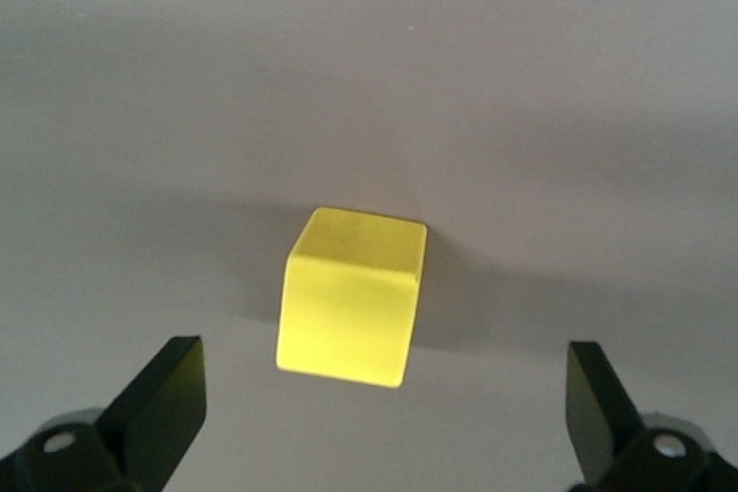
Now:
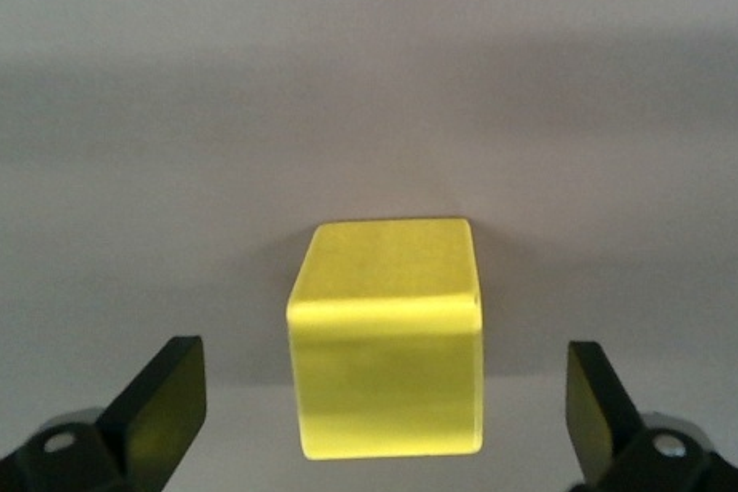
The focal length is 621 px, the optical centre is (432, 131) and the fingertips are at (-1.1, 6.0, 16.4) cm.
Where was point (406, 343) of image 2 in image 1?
[364, 298]
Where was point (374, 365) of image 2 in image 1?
[339, 308]
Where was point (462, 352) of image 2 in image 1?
[400, 313]
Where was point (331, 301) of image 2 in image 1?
[319, 259]
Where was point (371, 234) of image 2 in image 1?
[354, 221]
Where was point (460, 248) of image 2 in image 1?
[415, 243]
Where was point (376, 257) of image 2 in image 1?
[355, 237]
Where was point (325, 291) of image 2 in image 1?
[316, 252]
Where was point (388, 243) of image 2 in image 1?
[366, 230]
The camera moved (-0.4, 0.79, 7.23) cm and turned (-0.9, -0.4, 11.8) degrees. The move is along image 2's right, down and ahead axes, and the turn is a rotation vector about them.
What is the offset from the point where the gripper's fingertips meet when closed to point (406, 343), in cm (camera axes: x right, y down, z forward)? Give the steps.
Match in image 1: (364, 298)
Lens distortion: small
With the camera's turn undone = (364, 298) rotated by (0.9, 0.4, -11.8) degrees = (403, 297)
Parallax in y = 297 - 343 = -46 px
Pixels from centre = 297 - 131 = 166 px
Depth = (focal length * move down - pixels from centre * move ahead) / parallax = (621 * 0.79 - 166 * 7.23) / (-46) = (490.59 - 1200.18) / (-46) = -709.59 / (-46) = 15.4 cm
Right of the camera = (x - centre x) * depth / focal length = (406 - 432) * 15.4 / 621 = -0.6 cm
Down from the camera = (y - centre y) * depth / focal length = (343 - 131) * 15.4 / 621 = 5.3 cm
From the fingertips = (right, down, depth) - fingertips = (-0.6, 5.3, 15.4) - (-1.1, 6.0, 16.4) = (0.5, -0.7, -1.0) cm
Is that point where the fingertips would close? yes
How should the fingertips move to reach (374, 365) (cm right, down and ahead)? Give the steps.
Match in image 1: (339, 308)
Lens distortion: small
With the camera's turn undone = (339, 308) rotated by (0.9, 0.4, -11.8) degrees = (381, 312)
Parallax in y = 312 - 365 = -53 px
Pixels from centre = 312 - 131 = 181 px
Depth = (focal length * move down - pixels from centre * move ahead) / parallax = (621 * 0.79 - 181 * 7.23) / (-53) = (490.59 - 1308.63) / (-53) = -818.04 / (-53) = 15.4 cm
Right of the camera = (x - centre x) * depth / focal length = (374 - 432) * 15.4 / 621 = -1.4 cm
Down from the camera = (y - centre y) * depth / focal length = (365 - 131) * 15.4 / 621 = 5.8 cm
From the fingertips = (right, down, depth) - fingertips = (-1.4, 5.8, 15.4) - (-1.1, 6.0, 16.4) = (-0.3, -0.2, -1.0) cm
Is that point where the fingertips would close? yes
